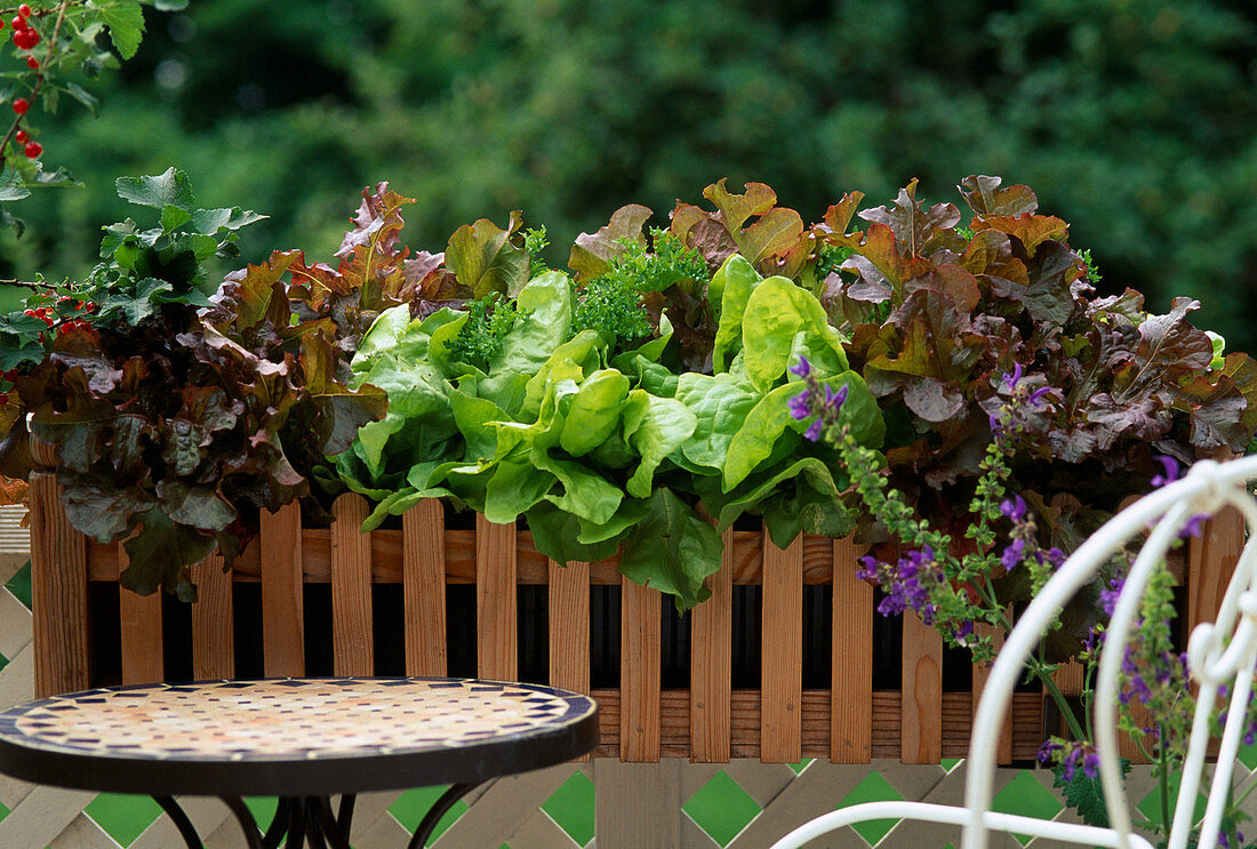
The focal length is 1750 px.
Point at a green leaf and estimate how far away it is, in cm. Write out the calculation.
Pixel: (671, 550)
Edges: (651, 494), (691, 607)
Apparent size = sqrt((691 - 651)^2 + (607 - 494)^2) = 120 px
Physical size ≈ 9.8 cm
Depth = focal length * physical size / apparent size = 1750 * 9.8 / 120 = 142.9 cm
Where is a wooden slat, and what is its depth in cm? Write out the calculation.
Pixel: (525, 559)
Edges: (87, 559), (1181, 566)
Apparent size = sqrt((1181 - 87)^2 + (566 - 559)^2) = 1094 px
Physical size ≈ 92.8 cm
Depth = focal length * physical size / apparent size = 1750 * 92.8 / 1094 = 148.4 cm
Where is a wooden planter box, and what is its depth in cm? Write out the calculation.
Pixel: (568, 631)
Edges: (40, 586), (1210, 613)
Apparent size = sqrt((1210 - 40)^2 + (613 - 586)^2) = 1170 px
Physical size ≈ 98.7 cm
Depth = focal length * physical size / apparent size = 1750 * 98.7 / 1170 = 147.6 cm
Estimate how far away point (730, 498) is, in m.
1.440
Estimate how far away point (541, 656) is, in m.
1.504
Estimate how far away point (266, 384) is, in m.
1.410
